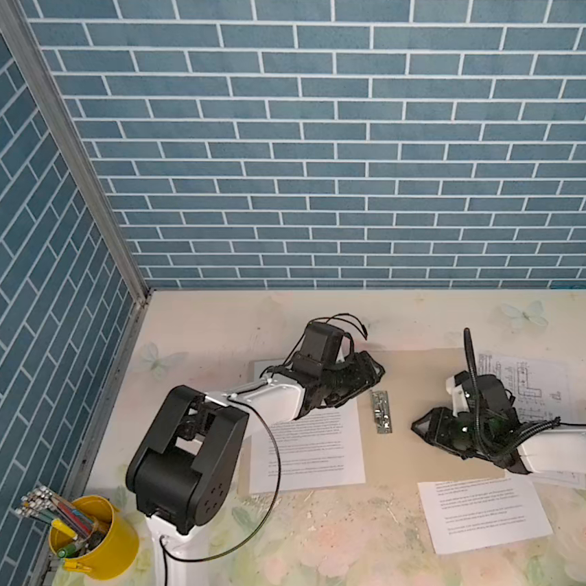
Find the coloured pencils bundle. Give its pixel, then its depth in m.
(71, 530), 0.757 m
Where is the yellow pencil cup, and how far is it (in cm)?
(97, 541), 73.9 cm
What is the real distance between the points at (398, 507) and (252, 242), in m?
0.67
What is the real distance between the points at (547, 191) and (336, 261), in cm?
49.3
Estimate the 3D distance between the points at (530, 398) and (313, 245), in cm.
58.9
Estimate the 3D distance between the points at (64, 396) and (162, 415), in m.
0.53
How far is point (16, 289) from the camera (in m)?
0.83
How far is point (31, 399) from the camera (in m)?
0.86
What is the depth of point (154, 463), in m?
0.53
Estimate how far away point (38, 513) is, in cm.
72.3
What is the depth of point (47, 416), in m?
0.91
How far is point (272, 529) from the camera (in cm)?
87.2
